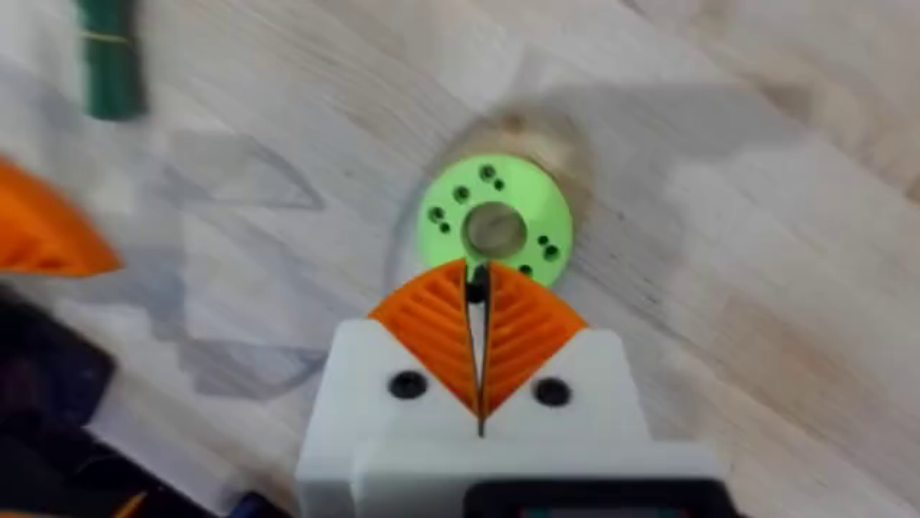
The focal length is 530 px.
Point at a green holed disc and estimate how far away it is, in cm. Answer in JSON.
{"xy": [492, 226], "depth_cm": 31.8}
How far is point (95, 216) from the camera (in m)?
0.35
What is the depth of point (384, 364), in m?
0.15
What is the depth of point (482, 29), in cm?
29.4
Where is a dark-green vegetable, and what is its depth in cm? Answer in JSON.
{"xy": [109, 65], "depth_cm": 30.6}
